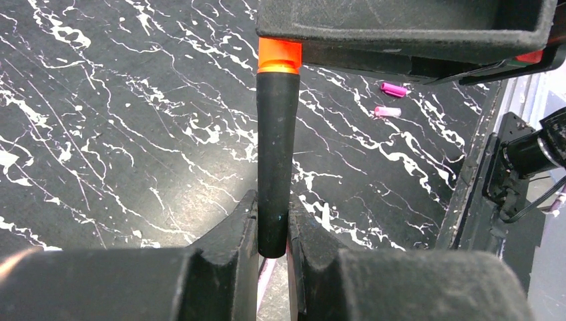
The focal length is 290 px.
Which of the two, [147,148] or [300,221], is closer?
[300,221]

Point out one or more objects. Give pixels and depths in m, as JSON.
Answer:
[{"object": "black pen", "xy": [277, 148], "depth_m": 0.107}]

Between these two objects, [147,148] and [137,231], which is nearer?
[137,231]

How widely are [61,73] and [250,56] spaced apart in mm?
226

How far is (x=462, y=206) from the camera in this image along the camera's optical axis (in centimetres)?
42.3

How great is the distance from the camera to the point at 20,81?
0.993ft

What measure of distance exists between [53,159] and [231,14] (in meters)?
0.298

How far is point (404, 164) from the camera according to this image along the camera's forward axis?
41.5cm

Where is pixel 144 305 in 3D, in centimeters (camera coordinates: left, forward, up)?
(1.4, 3.0, -1.5)

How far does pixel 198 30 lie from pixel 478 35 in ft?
1.266

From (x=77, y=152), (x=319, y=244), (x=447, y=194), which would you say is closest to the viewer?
(x=319, y=244)

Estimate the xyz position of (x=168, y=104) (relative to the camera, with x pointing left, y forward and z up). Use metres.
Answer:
(0.130, 0.342, 0.070)

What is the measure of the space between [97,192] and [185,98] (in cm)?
14.3

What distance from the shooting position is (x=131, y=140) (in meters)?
0.315

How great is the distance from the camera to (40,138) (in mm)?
289

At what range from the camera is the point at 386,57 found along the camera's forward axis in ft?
0.409

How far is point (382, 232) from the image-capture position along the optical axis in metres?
0.366

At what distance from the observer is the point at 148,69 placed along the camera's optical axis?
351mm
